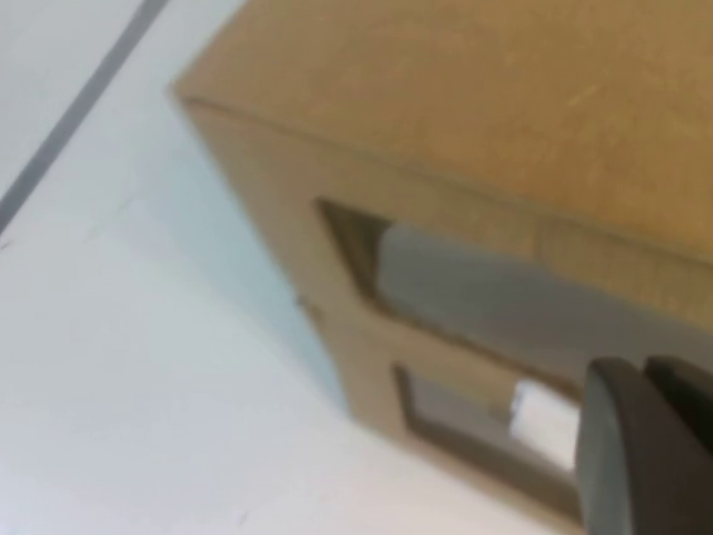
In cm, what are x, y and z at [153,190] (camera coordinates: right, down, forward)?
(-18.6, -7.1, 69.8)

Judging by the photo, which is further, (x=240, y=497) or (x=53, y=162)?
(x=53, y=162)

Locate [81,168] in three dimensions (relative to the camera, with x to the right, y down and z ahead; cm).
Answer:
(-26.8, -9.6, 74.4)

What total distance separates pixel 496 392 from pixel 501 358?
19 mm

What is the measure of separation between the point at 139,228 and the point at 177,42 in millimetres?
264

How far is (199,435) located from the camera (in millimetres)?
531

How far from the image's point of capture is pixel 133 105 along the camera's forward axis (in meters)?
0.79

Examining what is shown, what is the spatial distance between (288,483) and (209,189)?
0.29 meters

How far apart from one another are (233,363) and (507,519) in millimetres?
225

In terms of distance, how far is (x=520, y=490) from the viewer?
1.390 ft

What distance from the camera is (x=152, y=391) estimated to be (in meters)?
0.56

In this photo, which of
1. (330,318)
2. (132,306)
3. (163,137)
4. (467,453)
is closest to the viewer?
(330,318)

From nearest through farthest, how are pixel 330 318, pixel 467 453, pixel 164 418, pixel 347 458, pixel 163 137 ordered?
pixel 330 318 → pixel 467 453 → pixel 347 458 → pixel 164 418 → pixel 163 137

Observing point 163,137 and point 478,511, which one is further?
point 163,137

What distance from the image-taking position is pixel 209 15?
2.781 ft

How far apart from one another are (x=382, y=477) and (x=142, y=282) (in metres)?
0.28

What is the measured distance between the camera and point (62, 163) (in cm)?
75.7

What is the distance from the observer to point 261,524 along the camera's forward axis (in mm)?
483

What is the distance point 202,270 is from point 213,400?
124 millimetres

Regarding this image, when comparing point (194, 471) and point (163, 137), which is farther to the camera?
point (163, 137)

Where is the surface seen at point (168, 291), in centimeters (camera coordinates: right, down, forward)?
(-15.3, 2.0, 61.9)

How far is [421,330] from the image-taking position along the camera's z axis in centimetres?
32.1

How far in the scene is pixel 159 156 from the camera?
2.379 feet
